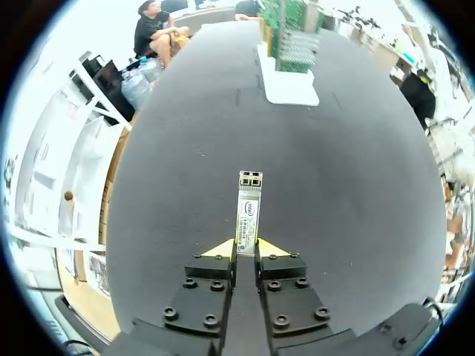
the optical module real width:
0.014 metres.
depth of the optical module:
0.097 metres.
